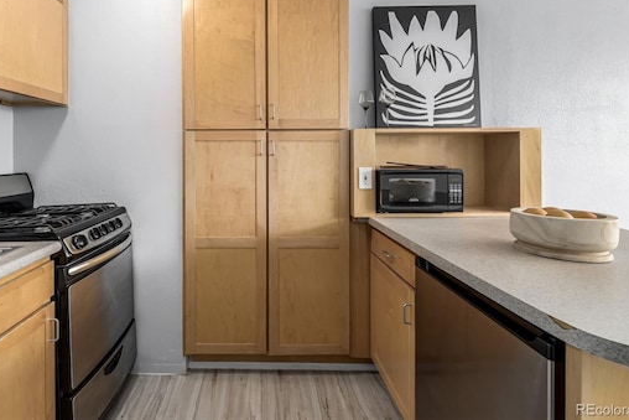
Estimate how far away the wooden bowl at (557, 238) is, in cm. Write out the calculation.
Edge pixels: (509, 229), (619, 240)
Actual span ≈ 34.0 cm
Apparent span = sqrt((619 - 509)^2 + (240 - 229)^2) = 111 px
Focal length ≈ 420 px
Distance = focal length * actual span / apparent span = 420 * 34.0 / 111 = 128.6 cm
